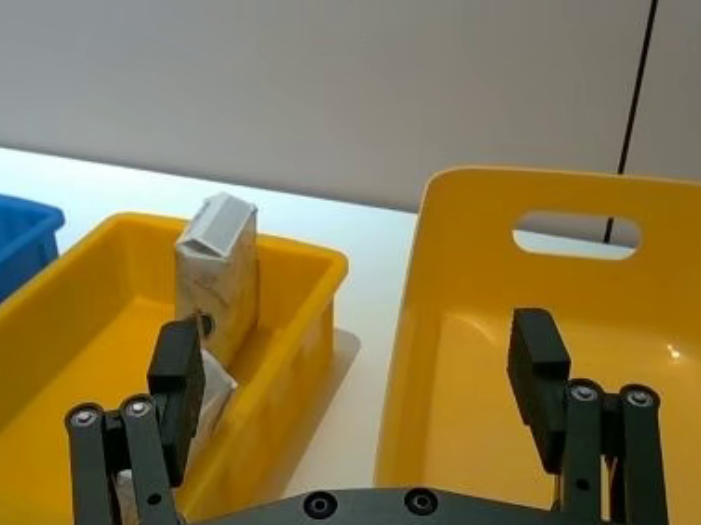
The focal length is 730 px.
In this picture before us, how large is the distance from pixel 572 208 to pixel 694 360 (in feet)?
0.424

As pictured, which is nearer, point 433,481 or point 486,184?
point 433,481

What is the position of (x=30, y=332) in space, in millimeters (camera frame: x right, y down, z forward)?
(-195, 43, 439)

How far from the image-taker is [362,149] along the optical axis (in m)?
0.649

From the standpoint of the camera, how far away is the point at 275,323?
0.508 metres

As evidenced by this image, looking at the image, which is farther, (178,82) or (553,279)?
(178,82)

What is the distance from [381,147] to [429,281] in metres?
0.194

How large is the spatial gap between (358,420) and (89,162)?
43.6 centimetres

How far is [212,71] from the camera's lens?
647 millimetres

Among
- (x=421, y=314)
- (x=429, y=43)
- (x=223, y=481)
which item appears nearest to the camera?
(x=223, y=481)

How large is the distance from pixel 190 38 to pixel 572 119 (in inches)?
13.13

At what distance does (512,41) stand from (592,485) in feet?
1.535

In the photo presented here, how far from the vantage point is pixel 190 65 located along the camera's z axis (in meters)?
0.650

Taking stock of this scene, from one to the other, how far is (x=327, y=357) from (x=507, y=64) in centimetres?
26.9

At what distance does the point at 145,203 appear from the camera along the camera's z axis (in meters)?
0.665

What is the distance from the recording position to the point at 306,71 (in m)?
0.621

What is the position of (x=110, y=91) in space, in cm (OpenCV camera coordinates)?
(-23.3, -16.6, 69.1)

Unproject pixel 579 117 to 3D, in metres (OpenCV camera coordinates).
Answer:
(0.178, -0.113, 0.569)

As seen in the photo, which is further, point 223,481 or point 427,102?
point 427,102

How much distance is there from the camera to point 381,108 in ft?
2.036

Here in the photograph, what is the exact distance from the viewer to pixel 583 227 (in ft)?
2.030

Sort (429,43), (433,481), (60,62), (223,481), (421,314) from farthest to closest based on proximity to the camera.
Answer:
(60,62), (429,43), (421,314), (433,481), (223,481)

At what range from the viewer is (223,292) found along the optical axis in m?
0.422
